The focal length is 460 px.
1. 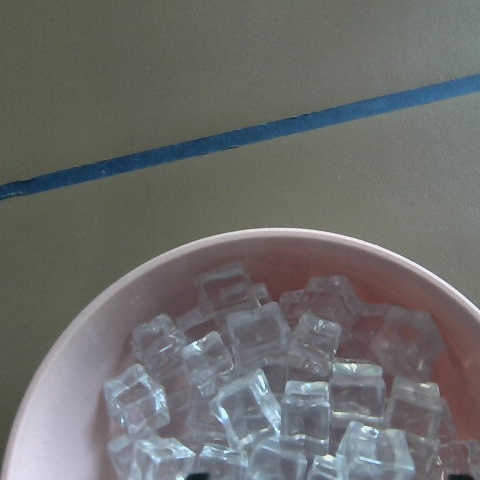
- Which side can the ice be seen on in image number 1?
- Left
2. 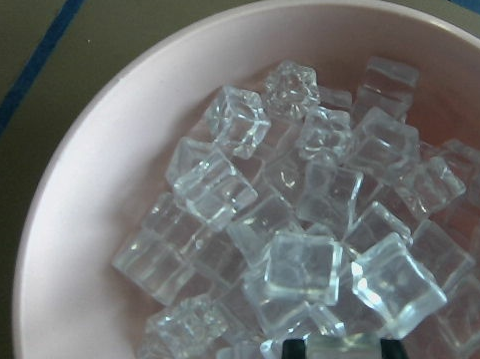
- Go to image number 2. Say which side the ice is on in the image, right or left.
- Right
